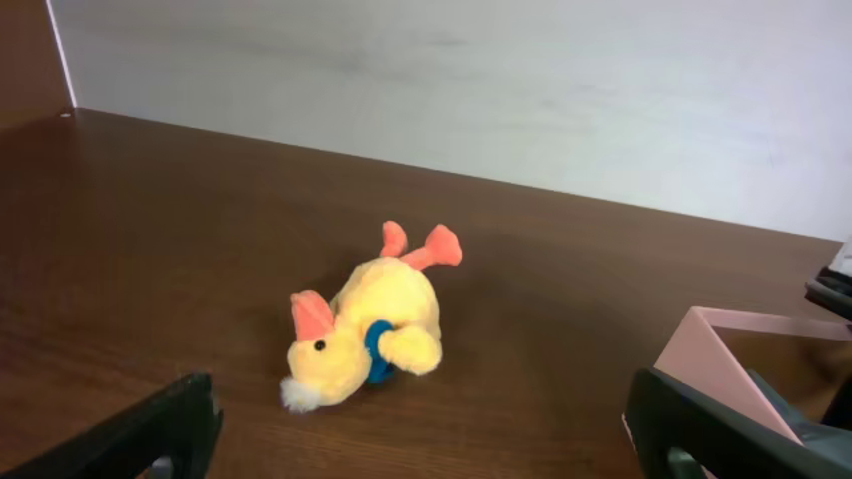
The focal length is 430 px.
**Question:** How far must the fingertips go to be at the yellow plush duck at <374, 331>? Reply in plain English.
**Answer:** Straight-line range from the fingertips to the yellow plush duck at <374, 331>: 0.176 m.

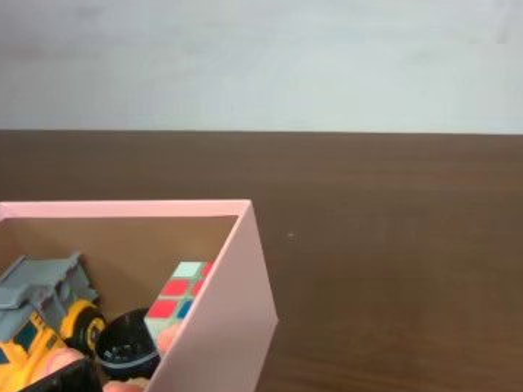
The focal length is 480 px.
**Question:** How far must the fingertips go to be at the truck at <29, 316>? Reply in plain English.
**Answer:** Straight-line range from the fingertips to the truck at <29, 316>: 0.262 m.

